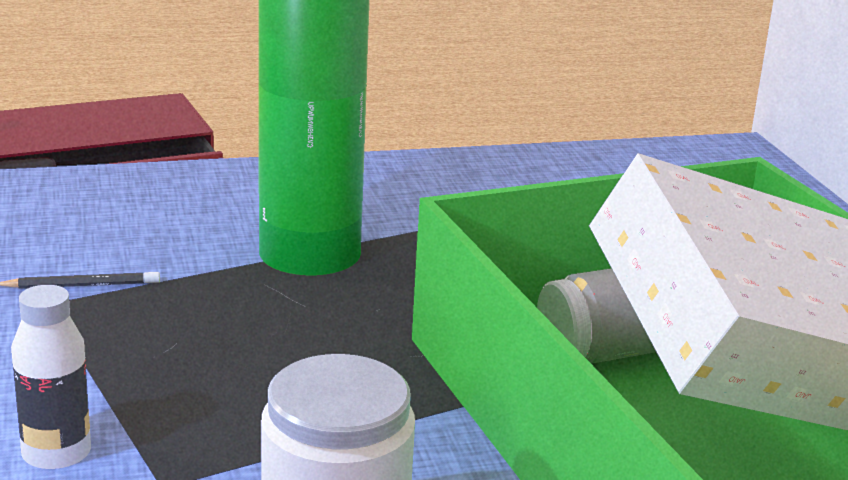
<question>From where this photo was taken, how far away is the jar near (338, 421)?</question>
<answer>It's about 749 millimeters away.</answer>
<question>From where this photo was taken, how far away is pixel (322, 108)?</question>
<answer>It's about 1067 millimeters away.</answer>
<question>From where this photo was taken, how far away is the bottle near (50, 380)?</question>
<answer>It's about 844 millimeters away.</answer>
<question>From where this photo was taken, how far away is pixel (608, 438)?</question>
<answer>It's about 766 millimeters away.</answer>
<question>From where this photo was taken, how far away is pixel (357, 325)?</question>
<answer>It's about 1059 millimeters away.</answer>
